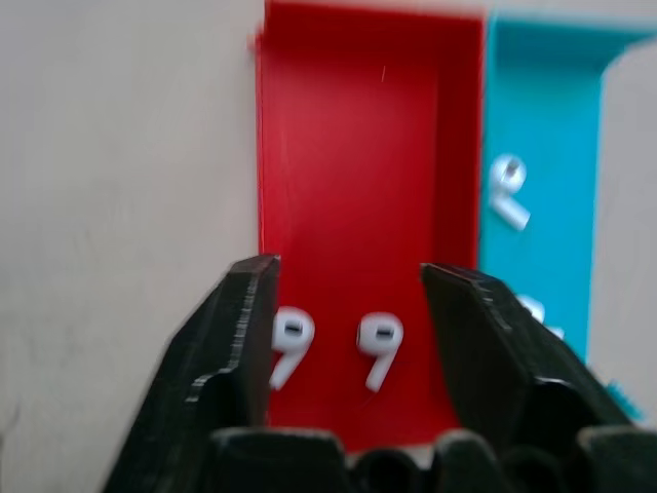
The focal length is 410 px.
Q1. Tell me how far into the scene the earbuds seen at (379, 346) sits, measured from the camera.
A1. 6.4 inches

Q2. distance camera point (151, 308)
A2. 5.7 inches

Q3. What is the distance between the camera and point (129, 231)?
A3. 5.7 inches

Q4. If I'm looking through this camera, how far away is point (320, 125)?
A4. 6.4 inches

